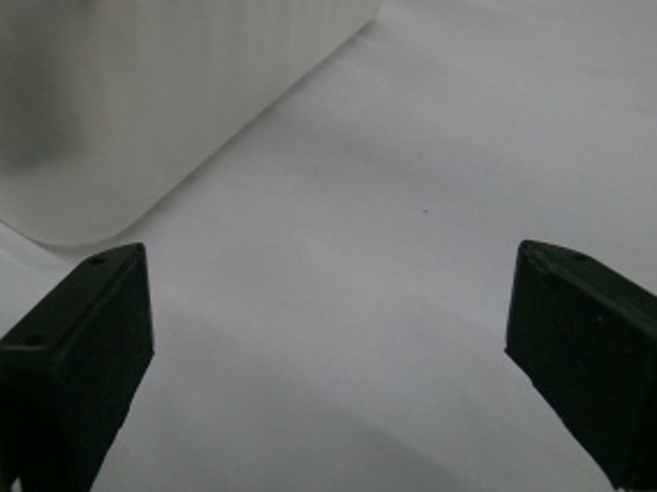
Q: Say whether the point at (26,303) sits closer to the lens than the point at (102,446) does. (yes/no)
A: no
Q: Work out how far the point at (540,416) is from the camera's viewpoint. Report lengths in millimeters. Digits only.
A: 142
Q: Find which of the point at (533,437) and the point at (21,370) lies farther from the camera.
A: point at (533,437)
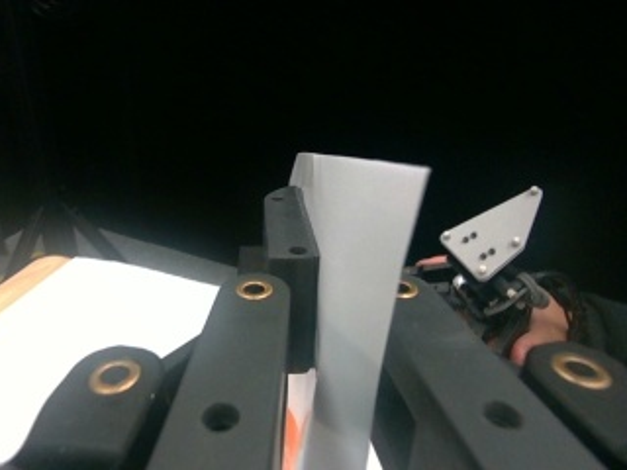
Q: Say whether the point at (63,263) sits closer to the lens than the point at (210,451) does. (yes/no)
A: no
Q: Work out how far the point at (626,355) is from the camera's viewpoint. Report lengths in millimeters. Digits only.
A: 378
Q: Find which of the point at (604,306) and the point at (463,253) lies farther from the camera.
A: point at (604,306)
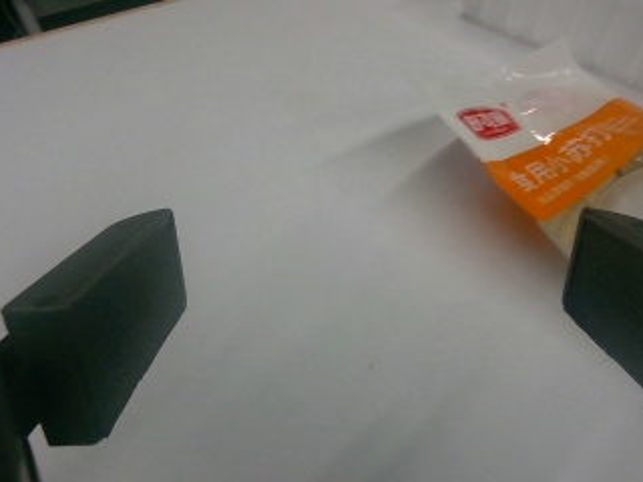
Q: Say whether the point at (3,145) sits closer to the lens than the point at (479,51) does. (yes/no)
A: yes
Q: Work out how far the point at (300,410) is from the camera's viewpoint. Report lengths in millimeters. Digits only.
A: 154
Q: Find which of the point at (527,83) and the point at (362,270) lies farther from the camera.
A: point at (527,83)
